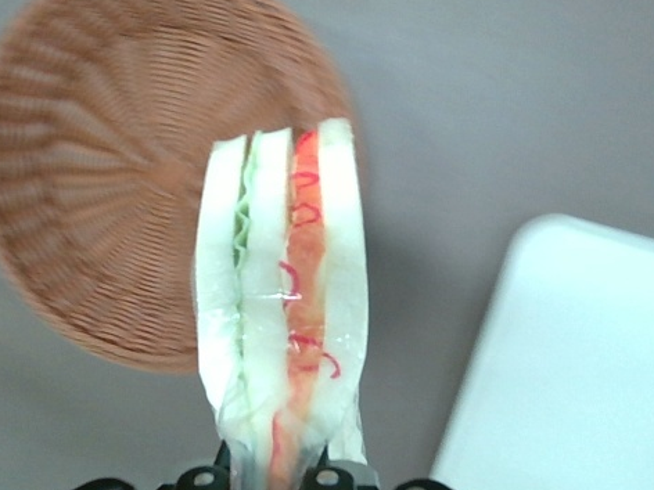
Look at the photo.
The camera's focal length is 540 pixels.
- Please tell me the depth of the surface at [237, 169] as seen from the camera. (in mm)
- 179 mm.
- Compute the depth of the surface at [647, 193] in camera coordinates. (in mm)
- 396 mm.
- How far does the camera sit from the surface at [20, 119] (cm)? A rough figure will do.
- 41 cm.
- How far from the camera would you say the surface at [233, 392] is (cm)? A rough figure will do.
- 14 cm.
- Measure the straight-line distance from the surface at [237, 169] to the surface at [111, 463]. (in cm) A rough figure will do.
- 42 cm.
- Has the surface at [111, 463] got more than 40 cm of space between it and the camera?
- Yes.
